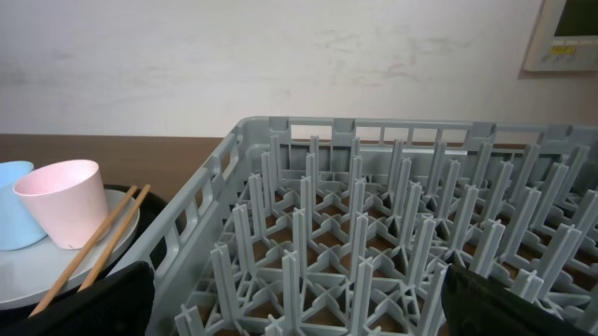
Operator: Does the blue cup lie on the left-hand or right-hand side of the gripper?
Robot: left
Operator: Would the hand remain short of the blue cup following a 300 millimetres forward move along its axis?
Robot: Nope.
